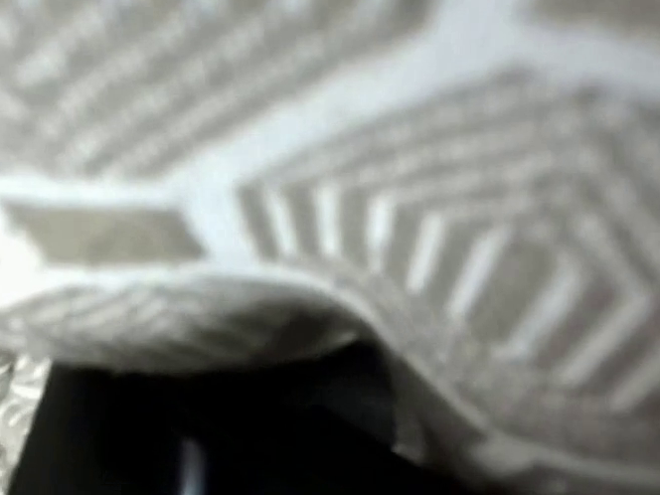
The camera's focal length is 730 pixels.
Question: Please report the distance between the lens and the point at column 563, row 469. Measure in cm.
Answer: 7.8 cm.

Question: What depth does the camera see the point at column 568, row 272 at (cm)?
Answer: 6.5 cm.

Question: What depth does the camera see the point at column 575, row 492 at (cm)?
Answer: 7.7 cm.

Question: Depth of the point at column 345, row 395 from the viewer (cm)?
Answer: 9.8 cm.

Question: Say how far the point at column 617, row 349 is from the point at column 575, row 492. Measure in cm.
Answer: 1.8 cm.

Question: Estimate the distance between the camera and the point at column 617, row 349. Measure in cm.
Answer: 6.8 cm.

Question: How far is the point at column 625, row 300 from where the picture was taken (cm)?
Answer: 6.5 cm.

